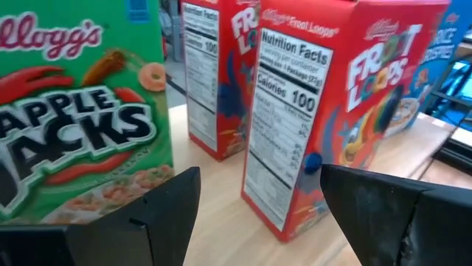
Operator: How far do I shift left or right to line up with the green cereal box at (85, 151)?
Robot: 2.7 inches to the left
Operator: Where along the depth axis is the green cereal box at (85, 151), counting from the camera?
Robot: 3.6 inches
Operator: The red cereal box at (220, 21) — depth?
Robot: 5.2 inches
Operator: On the wrist camera, does the arm need to shift up or down to be pointed dead at the blue box at (456, 21)?
Robot: up
Operator: Should the TCP slide left or right to align with the blue box at (456, 21)?
Robot: right
Operator: Along the gripper's forward direction, how far do the fingertips have left to the blue box at (456, 21)?
Robot: 4.1 inches
Operator: What's the vertical misalignment between the gripper heading and the green cereal box at (85, 151), seen in the wrist cam?
Robot: 0.7 inches up
Operator: Lining up with the red cereal box at (220, 21) — what's the left/right and up/down move for the gripper?
Robot: 0.8 inches to the left, then 2.7 inches up
